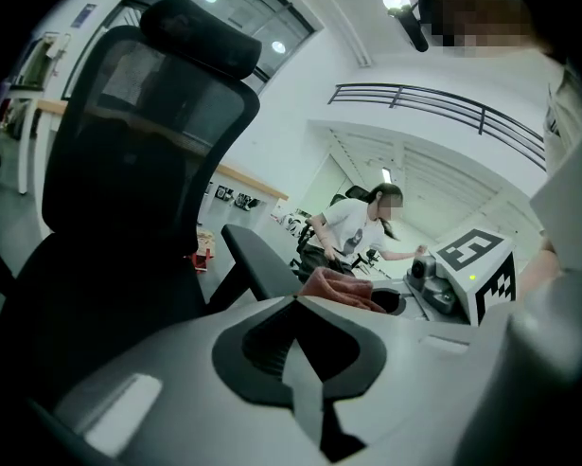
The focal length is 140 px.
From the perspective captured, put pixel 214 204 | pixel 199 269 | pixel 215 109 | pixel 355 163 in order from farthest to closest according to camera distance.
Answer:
pixel 355 163, pixel 214 204, pixel 199 269, pixel 215 109

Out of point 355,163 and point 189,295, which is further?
point 355,163

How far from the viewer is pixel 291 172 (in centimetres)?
330.7

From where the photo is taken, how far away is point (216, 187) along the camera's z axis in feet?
4.243

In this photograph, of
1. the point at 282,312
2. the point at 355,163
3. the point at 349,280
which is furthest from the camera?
the point at 355,163

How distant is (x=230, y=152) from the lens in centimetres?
232.8

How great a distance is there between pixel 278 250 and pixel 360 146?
124.70 inches

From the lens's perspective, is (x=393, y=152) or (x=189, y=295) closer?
(x=189, y=295)

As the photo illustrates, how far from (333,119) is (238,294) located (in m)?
3.264

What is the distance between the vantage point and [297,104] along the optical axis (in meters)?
2.373

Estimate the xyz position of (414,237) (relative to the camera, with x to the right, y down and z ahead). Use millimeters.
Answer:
(4658, 190, 4377)

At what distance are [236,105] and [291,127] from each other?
299.7 cm

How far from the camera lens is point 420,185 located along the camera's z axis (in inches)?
102.53

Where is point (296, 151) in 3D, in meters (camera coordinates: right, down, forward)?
(0.125, -1.901, 3.041)

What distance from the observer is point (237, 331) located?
5.8cm

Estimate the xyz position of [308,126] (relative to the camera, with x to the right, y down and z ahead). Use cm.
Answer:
(37.9, -243.8, 280.1)

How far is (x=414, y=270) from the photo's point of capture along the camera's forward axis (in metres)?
0.128

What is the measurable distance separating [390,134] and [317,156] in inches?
79.68

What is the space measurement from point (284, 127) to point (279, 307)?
10.927ft

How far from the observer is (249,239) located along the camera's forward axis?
11.01 inches

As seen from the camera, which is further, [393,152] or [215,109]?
[393,152]

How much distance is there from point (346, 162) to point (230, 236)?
4.869 m

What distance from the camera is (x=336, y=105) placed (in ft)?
7.593
